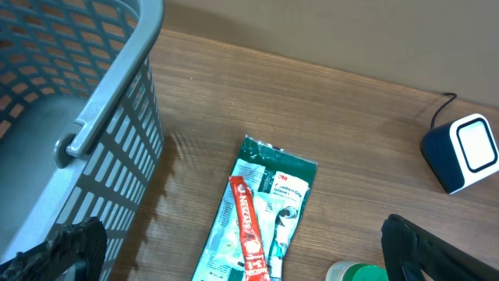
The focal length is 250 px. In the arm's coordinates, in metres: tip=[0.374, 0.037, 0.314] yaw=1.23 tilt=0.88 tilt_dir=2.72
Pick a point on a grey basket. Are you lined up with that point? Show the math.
Grey basket: at (82, 132)
Spot straight below the gripper: (228, 247)
Offset right in the image ≈ -0.100 m
Offset up in the image ≈ 0.060 m
Image right, in the arm's axes = (cos(yaw), sin(yaw)) = (cos(1.23), sin(1.23)) = (0.334, 0.942)
Image up, in the arm's axes = (-sin(yaw), cos(yaw)) = (-0.942, 0.334)
Move = offset right × image right + offset up × image up = -0.100 × (0.334, 0.942) + 0.060 × (-0.942, 0.334) = (-0.090, -0.074) m
Goal = tip + move = (0.374, 0.037) + (-0.090, -0.074) = (0.284, -0.037) m
Length of the move = √((-0.090)² + (-0.074)²) = 0.117 m
Lined up (within 0.02 m)? 0.117 ≥ 0.02, so no
